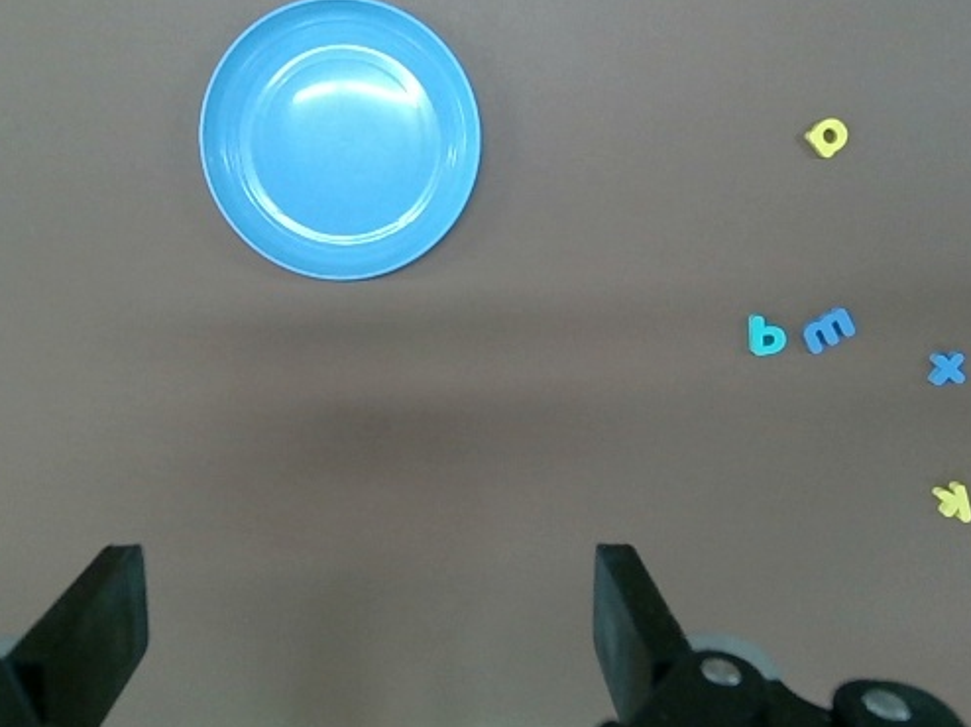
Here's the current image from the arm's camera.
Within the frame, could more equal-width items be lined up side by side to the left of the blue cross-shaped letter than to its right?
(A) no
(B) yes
B
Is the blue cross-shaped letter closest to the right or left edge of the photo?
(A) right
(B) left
A
